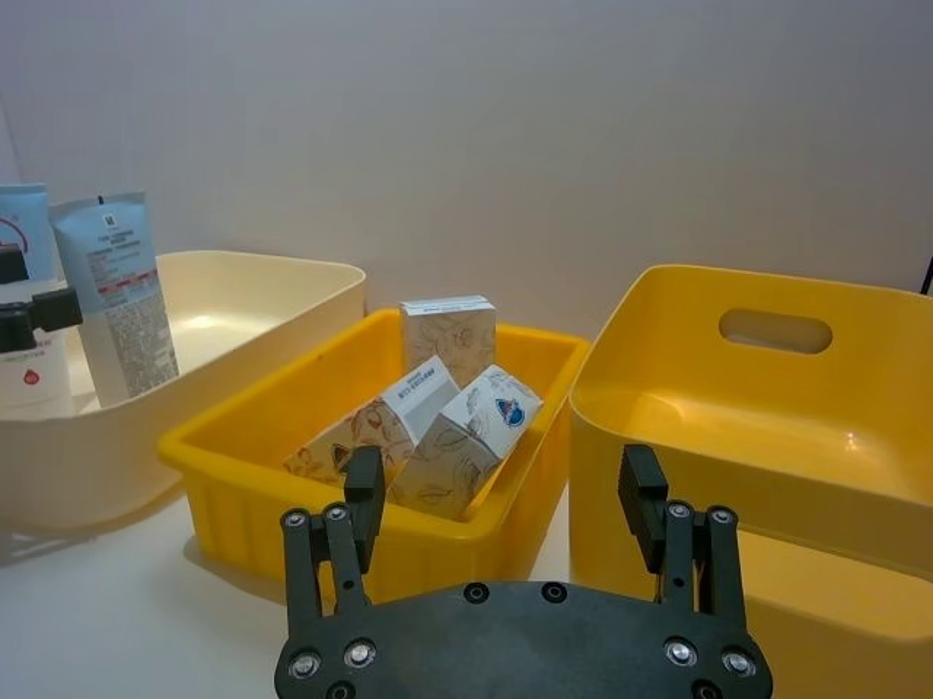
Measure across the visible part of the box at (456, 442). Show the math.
Real span ≈ 3.4 cm
Edge pixels: (432, 424), (495, 471)
Span in the image = √((495 − 432)² + (471 − 424)²) = 79 px
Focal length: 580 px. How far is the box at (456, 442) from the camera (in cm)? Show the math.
Depth = focal length × real span ÷ span in the image = 580 × 3.4 ÷ 79 = 25.0 cm
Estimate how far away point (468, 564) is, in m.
0.231
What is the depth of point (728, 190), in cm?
42.6
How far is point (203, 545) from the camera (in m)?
0.306
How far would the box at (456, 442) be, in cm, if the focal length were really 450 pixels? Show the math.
Depth = focal length × real span ÷ span in the image = 450 × 3.4 ÷ 79 = 19.4 cm
